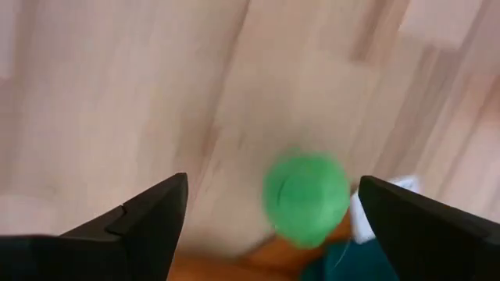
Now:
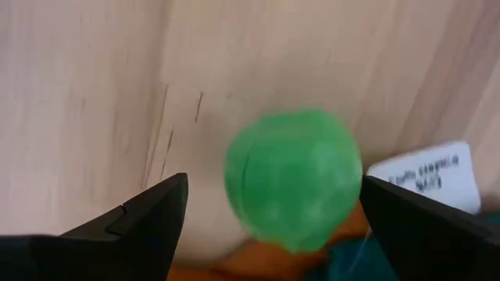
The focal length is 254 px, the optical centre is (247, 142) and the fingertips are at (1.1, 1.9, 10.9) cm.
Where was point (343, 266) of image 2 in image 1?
[334, 261]
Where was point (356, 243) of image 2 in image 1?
[343, 245]
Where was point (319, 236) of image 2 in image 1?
[319, 237]
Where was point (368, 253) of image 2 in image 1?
[351, 252]
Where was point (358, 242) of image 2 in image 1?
[344, 244]
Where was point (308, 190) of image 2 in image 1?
[316, 204]
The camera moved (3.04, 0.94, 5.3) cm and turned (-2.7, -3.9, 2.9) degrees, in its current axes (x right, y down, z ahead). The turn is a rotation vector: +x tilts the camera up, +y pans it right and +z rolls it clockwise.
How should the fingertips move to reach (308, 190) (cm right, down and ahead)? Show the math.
Same point in image 1: (316, 204)
Lens distortion: small
Corrected for the turn = (316, 204) rotated by (2.7, 3.9, -2.9) degrees = (337, 189)
Disparity in x = 337 - 308 = 29 px
Pixels from centre = 337 - 247 = 90 px
Depth = (focal length · move right - pixels from centre · move ahead) / disparity = (254 · 3.04 - 90 · 5.3) / 29 = (772.16 - 477) / 29 = 295.16 / 29 = 10.2 cm
Right of the camera = (x - centre x) · depth / focal length = (308 - 247) · 10.2 / 254 = 2.4 cm
Down from the camera = (y - centre y) · depth / focal length = (190 - 142) · 10.2 / 254 = 1.9 cm
Offset = (right, down, depth) - fingertips = (2.4, 1.9, 10.2) - (1.1, 1.9, 10.9) = (1.3, 0.0, -0.7) cm
Between the fingers? yes
